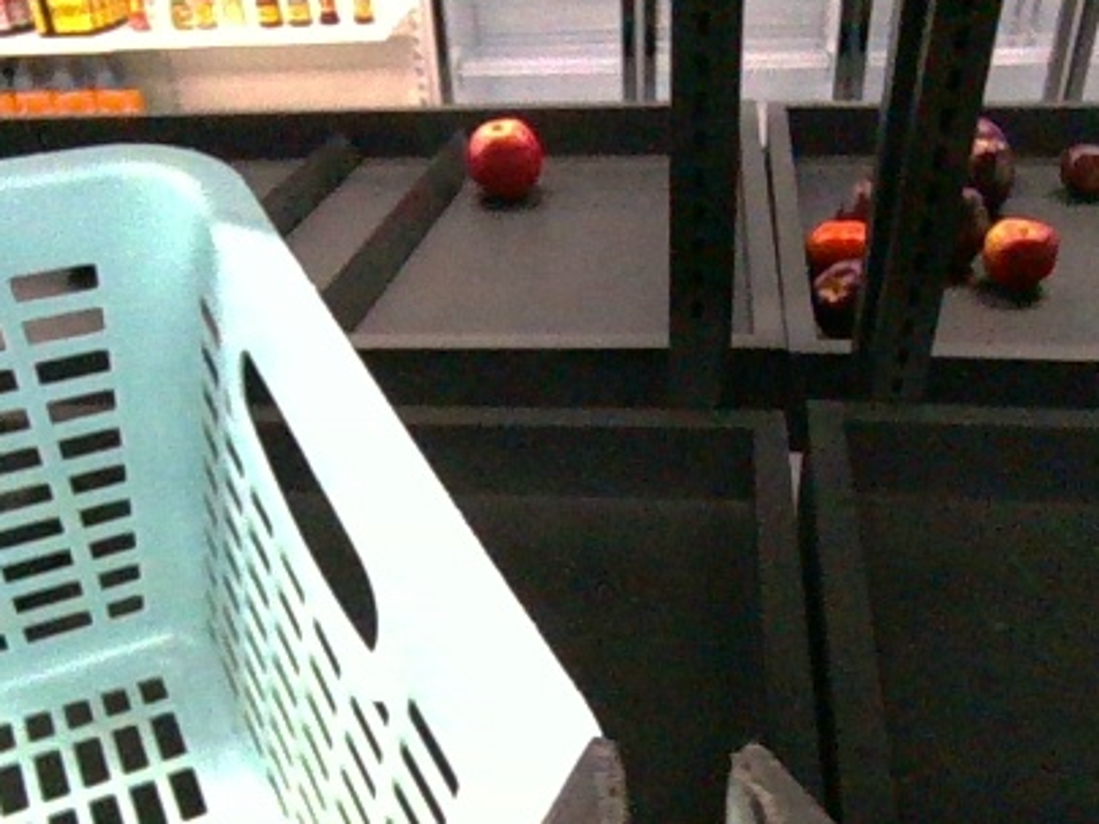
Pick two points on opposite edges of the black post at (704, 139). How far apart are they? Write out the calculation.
Real span ≈ 4.7 cm
Edges: (670, 139), (738, 140)
Span in pixels = √((738 − 670)² + (140 − 139)²) = 68 px
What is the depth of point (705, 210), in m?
0.78
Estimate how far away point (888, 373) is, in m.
0.83
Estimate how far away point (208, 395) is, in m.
0.34
